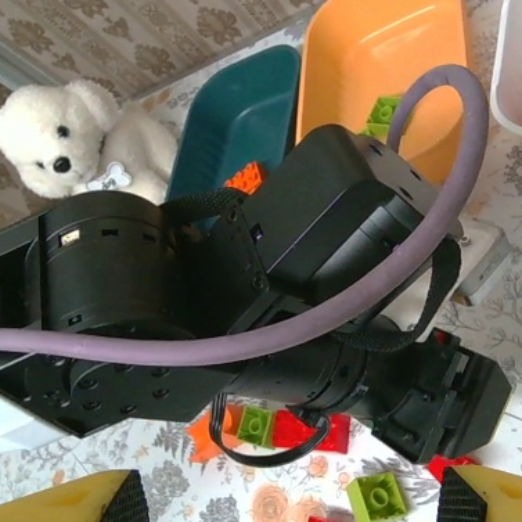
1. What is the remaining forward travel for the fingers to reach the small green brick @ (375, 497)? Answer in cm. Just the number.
22.0
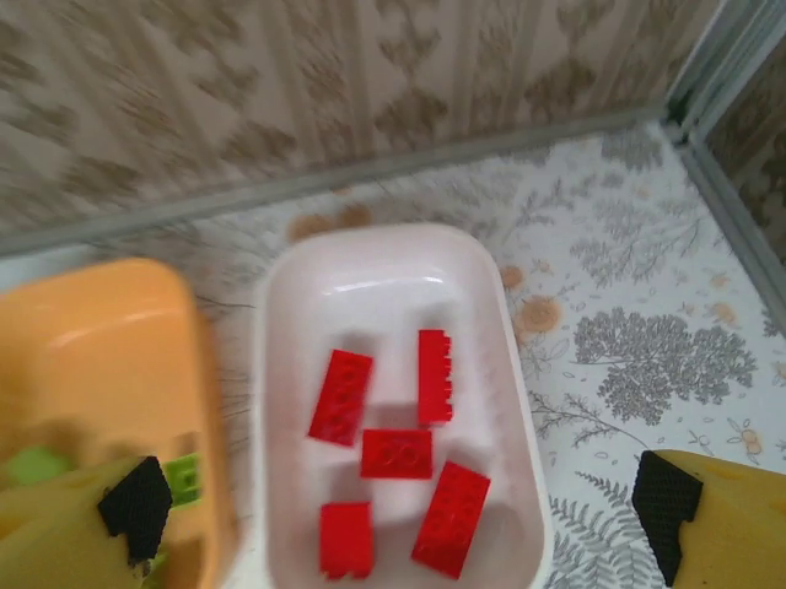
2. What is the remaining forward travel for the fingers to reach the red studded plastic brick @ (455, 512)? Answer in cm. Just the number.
14.5
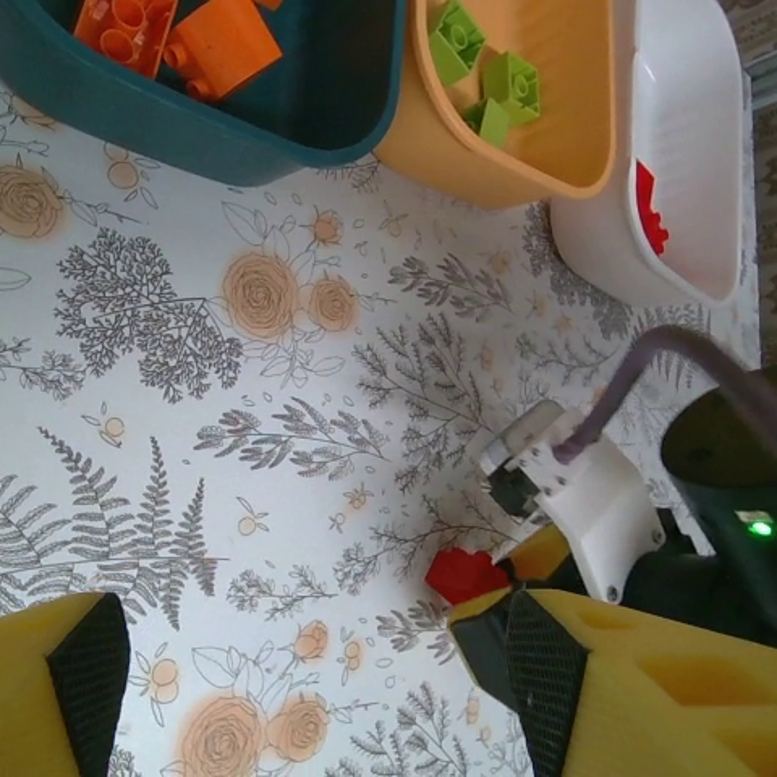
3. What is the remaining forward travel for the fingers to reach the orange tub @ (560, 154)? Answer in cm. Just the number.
33.5
